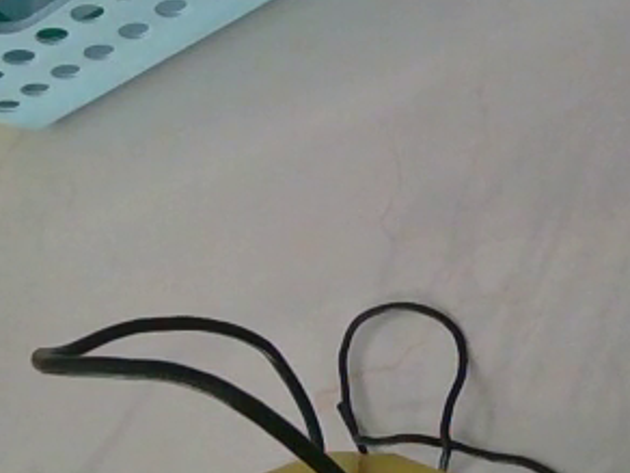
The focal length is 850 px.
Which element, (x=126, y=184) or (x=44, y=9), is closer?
(x=44, y=9)

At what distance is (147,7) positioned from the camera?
219 millimetres

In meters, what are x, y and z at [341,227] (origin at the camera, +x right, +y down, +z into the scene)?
(0.007, -0.002, 0.206)

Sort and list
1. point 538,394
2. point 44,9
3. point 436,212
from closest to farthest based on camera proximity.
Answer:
point 538,394 < point 436,212 < point 44,9

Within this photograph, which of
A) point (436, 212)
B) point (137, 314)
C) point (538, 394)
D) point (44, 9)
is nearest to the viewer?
point (538, 394)

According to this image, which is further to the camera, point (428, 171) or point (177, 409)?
point (177, 409)

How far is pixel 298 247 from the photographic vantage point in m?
0.213

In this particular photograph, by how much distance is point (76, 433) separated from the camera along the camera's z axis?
0.257 m

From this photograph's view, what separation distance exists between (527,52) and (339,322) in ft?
0.248

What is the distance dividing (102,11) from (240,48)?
40 millimetres

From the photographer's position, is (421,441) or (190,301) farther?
(190,301)

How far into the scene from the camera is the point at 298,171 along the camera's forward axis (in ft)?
0.712

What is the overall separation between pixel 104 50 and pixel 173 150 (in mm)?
34

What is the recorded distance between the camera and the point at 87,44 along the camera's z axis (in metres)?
0.231

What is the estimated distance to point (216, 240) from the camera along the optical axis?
9.13 inches

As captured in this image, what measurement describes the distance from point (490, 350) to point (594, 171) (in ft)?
0.140

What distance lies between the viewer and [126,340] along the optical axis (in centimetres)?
25.0

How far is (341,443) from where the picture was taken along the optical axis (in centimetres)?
19.7

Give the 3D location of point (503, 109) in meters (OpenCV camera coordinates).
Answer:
(0.041, -0.028, 0.183)

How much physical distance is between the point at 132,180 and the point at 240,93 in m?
0.047

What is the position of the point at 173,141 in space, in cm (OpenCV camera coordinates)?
(-4.1, -2.8, 24.9)

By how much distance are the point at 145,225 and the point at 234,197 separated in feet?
0.117

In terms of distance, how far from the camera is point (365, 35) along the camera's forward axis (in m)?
0.210
